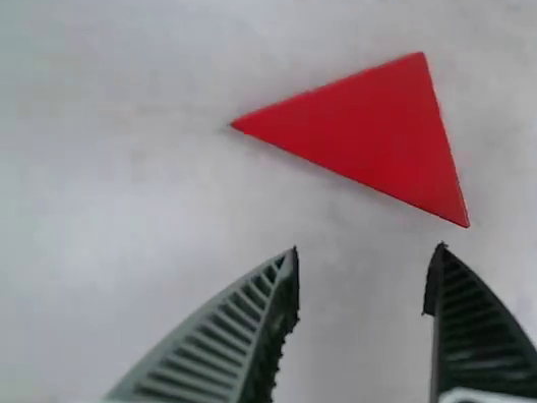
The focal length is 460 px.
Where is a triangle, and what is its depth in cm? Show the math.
Pixel: (367, 136)
Edges: (349, 177), (400, 57)
Apparent size = sqrt((400 - 349)^2 + (177 - 57)^2) = 130 px
Real size ≈ 4.4 cm
Distance from the camera = focal length * real size / apparent size = 460 * 4.4 / 130 = 15.6 cm
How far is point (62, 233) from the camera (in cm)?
17.6
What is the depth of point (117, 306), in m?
0.186
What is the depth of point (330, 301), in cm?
18.5
